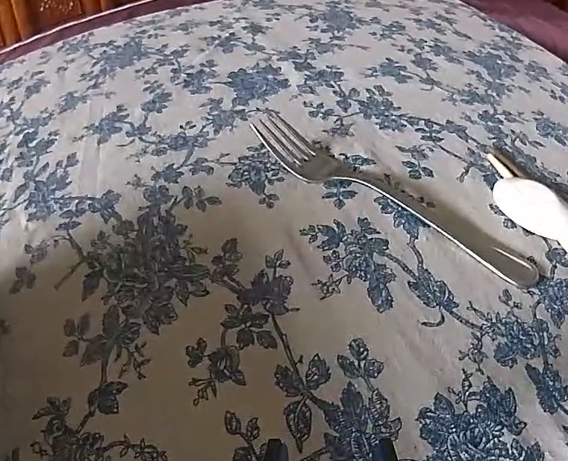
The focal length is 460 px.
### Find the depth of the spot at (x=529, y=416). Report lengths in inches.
6.0 in

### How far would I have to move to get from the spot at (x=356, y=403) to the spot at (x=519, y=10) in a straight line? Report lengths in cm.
107.0 cm

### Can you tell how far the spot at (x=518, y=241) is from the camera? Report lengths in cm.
22.2 cm

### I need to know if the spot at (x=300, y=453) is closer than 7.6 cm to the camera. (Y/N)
N

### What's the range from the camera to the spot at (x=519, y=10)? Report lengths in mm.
889 mm

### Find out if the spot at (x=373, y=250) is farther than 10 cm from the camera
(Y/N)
Y

